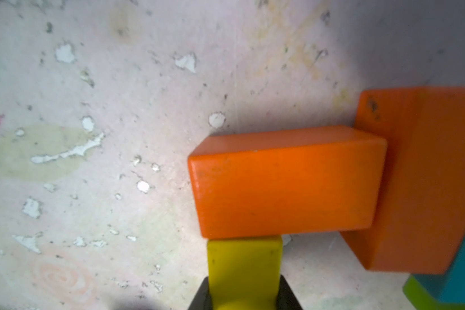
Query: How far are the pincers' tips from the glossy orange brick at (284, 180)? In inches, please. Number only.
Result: 2.4
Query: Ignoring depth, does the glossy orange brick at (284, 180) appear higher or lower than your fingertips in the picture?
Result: higher
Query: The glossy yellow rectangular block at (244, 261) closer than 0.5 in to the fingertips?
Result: no
